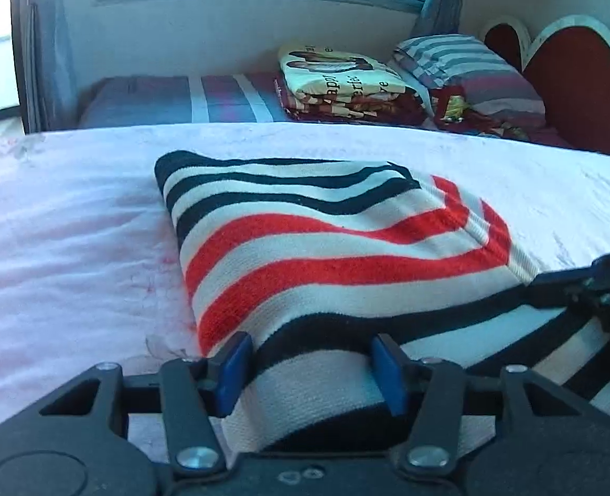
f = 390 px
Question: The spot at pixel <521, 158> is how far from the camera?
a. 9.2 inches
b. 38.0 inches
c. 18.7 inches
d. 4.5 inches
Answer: c

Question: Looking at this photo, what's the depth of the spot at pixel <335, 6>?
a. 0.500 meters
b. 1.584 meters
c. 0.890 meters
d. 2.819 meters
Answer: b

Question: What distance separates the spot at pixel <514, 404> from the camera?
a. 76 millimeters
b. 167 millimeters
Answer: a

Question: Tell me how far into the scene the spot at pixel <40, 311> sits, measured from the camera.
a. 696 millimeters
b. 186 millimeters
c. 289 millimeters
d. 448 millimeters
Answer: b

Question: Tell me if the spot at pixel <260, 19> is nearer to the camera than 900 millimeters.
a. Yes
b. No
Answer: b

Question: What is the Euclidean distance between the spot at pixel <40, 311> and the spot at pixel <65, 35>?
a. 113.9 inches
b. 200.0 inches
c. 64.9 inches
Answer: c

